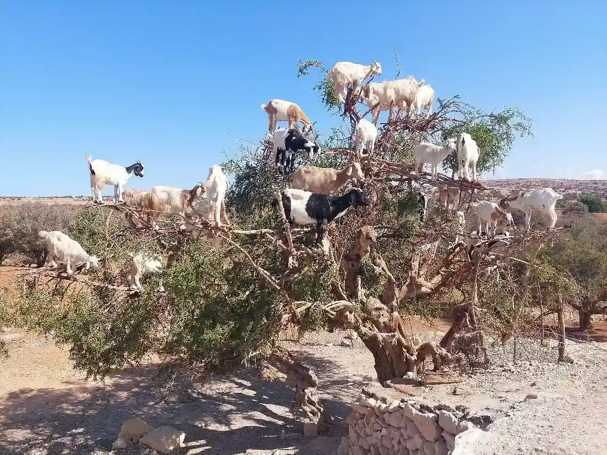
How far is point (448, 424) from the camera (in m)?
5.477
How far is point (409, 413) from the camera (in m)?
6.066
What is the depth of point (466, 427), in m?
5.223
